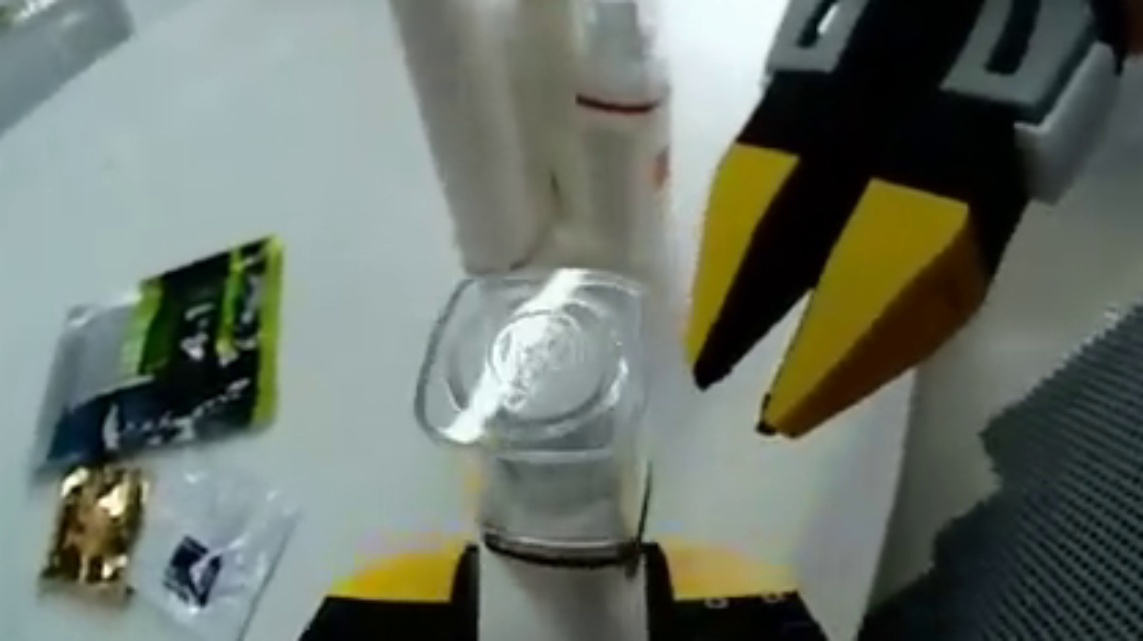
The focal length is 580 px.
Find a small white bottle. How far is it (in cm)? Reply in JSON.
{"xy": [623, 116], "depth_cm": 18.1}
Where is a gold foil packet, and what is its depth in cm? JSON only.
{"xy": [97, 519], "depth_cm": 17.9}
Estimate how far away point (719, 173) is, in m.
0.11
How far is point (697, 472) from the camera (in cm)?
17.9
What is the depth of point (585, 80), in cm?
18.0
